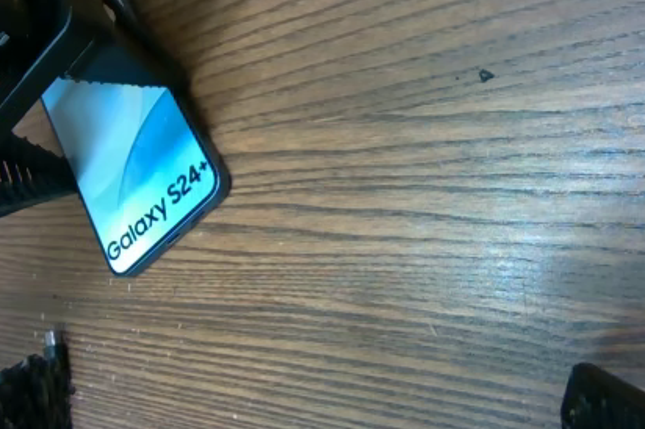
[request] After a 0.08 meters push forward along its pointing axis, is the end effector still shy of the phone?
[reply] Yes.
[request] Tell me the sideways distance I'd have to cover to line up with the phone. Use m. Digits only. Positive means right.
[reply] -0.079
